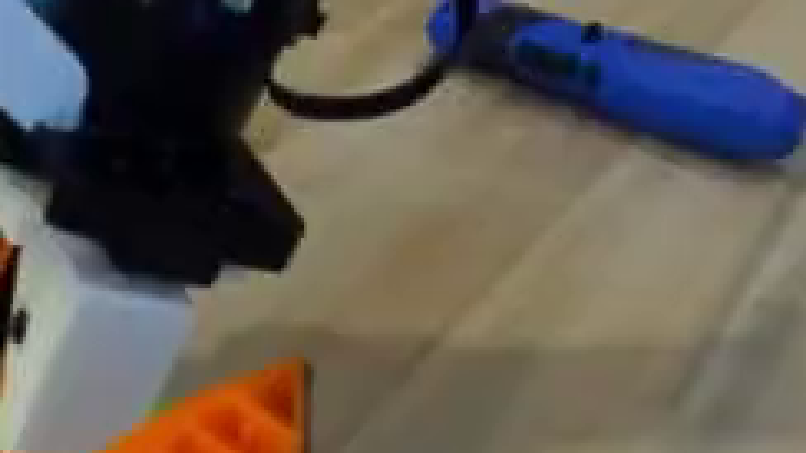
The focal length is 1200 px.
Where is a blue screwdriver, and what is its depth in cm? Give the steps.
Pixel: (698, 100)
Opposite edges: (640, 129), (663, 43)
Size in pixels = sqrt((663 - 640)**2 + (129 - 43)**2) = 89 px
True size ~ 4.4 cm
Depth = focal length * true size / size in pixels = 1200 * 4.4 / 89 = 59.3 cm
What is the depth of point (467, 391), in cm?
45.2
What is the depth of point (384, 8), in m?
0.737
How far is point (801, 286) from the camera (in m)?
0.529
